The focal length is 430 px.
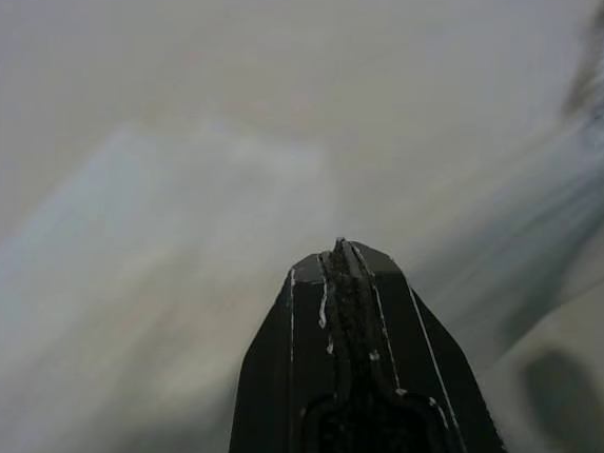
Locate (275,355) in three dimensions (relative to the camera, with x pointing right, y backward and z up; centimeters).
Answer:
(-0.4, -6.6, -2.0)

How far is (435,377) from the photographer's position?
0.062 m

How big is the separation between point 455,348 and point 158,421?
0.206 ft

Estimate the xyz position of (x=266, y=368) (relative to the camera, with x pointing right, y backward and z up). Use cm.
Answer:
(-0.5, -6.5, -2.1)

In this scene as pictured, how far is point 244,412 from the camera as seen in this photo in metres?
0.062

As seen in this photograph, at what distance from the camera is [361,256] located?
86 millimetres

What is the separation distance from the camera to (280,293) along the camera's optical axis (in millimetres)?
81

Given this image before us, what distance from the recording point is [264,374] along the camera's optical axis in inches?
2.55

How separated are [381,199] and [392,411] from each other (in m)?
0.089

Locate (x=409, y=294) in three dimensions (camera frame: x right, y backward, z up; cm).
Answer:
(1.8, -7.5, -1.2)

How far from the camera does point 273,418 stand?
0.193 feet

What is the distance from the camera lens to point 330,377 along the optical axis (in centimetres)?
6.2

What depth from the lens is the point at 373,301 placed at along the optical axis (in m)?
0.072

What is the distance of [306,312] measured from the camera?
71mm
